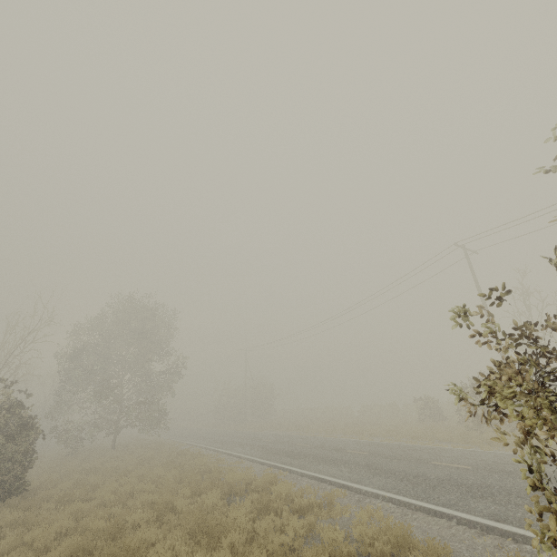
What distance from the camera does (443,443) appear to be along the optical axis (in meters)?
16.5

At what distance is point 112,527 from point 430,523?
804 centimetres

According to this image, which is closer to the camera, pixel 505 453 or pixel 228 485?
pixel 228 485

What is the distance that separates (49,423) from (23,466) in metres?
27.6

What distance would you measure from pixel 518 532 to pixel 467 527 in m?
1.00

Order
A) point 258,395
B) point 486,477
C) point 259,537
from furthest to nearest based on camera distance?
point 258,395 → point 486,477 → point 259,537

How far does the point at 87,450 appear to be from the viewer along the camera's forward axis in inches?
1031

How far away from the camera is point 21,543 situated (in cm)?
783

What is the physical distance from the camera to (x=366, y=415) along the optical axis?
114 ft

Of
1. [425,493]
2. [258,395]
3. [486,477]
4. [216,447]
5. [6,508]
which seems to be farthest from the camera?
[258,395]

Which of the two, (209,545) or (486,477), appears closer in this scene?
(209,545)

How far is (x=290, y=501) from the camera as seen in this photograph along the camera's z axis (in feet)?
30.1

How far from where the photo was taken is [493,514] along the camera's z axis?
6.77 meters

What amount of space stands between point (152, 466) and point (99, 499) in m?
5.56

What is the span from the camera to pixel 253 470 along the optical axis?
1426 cm

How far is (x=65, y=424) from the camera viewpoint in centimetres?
2442

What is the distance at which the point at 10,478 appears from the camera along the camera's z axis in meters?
11.8

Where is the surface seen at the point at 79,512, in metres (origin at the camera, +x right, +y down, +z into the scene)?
(-6.69, 7.87, 9.74)

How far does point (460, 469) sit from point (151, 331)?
2436 cm

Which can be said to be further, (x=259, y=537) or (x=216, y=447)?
(x=216, y=447)

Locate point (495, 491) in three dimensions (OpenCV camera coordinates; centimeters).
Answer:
(588, 580, 797)
